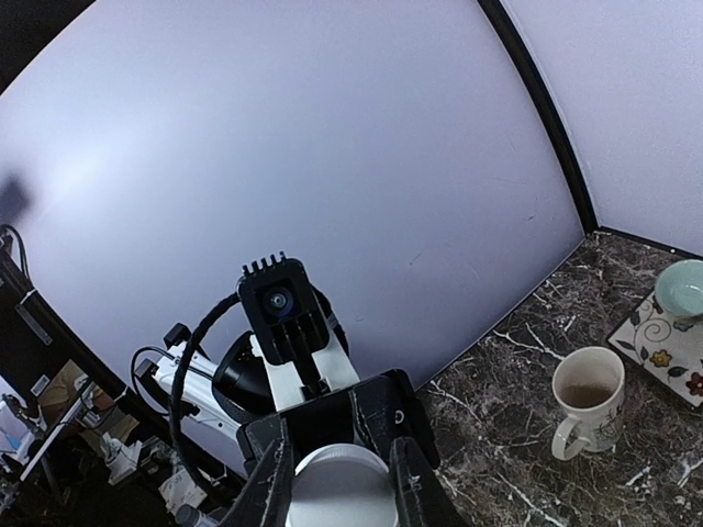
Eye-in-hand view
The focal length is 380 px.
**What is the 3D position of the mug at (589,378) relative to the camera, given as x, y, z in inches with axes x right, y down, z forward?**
12.5, 5.7, 15.6

